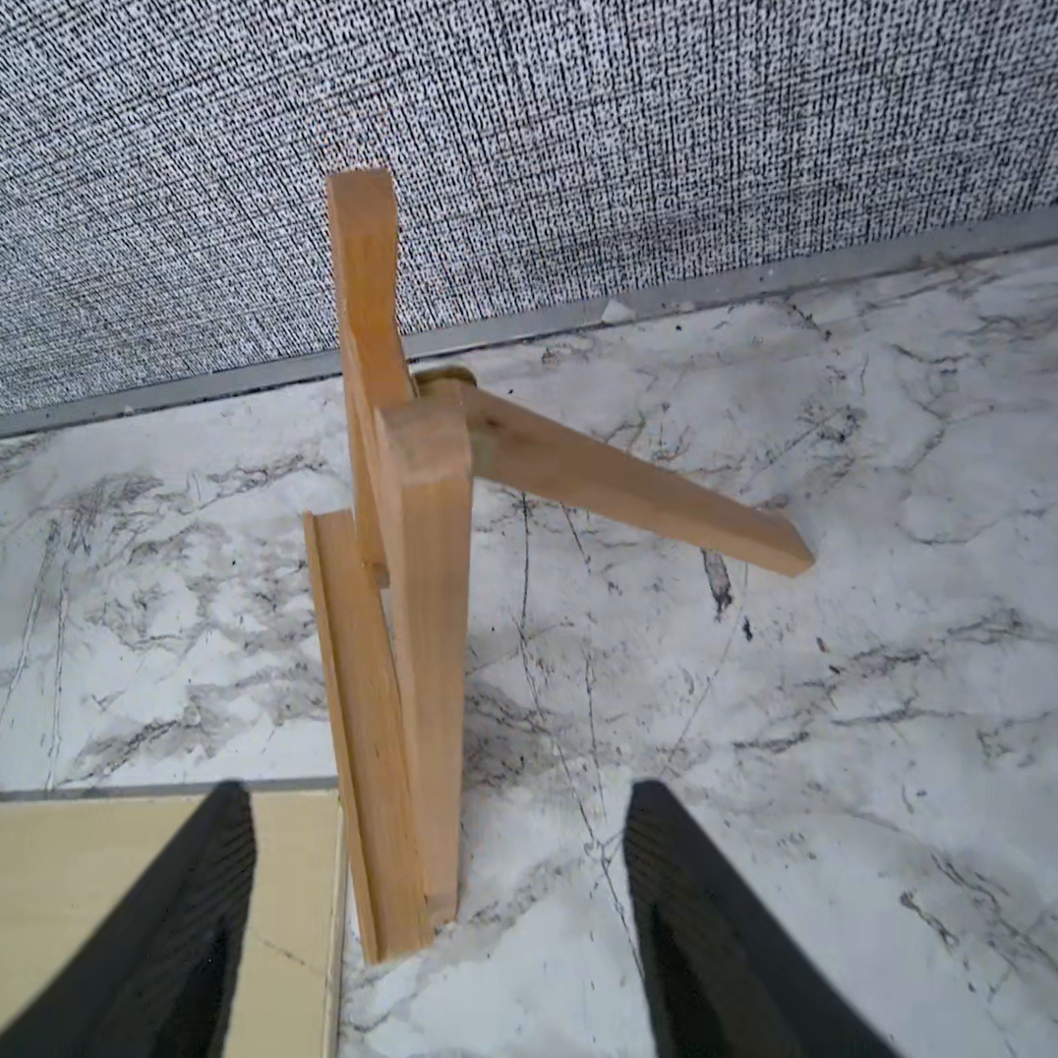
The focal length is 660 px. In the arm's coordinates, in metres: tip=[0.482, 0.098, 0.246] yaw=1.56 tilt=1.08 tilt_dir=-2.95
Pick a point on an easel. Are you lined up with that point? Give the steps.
Easel: at (435, 433)
Where the gripper would land if lowered vertically: (642, 887)
Gap right in the image ≈ 0.003 m
Gap up in the image ≈ 0.053 m
Image right, in the arm's axes = (cos(yaw), sin(yaw)) = (cos(1.56), sin(1.56)) = (0.011, 1.000)
Image up, in the arm's axes = (-sin(yaw), cos(yaw)) = (-1.000, 0.011)
Move = gap right × image right + gap up × image up = 0.003 × (0.011, 1.000) + 0.053 × (-1.000, 0.011) = (-0.053, 0.004) m
Goal = tip + move = (0.482, 0.098) + (-0.053, 0.004) = (0.429, 0.102) m
Length of the move = √((-0.053)² + 0.004²) = 0.053 m
Lined up (within 0.02 m)? 0.053 ≥ 0.02, so no
